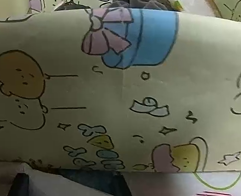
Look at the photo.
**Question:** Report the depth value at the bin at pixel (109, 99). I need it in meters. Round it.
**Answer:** 0.09

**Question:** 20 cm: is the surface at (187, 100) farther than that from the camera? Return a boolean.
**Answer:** False

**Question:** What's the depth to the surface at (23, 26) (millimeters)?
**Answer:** 62

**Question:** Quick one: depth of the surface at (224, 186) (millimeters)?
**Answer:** 129

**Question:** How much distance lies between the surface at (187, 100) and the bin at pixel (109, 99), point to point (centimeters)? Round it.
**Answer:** 3

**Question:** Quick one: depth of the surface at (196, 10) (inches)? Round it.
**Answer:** 5

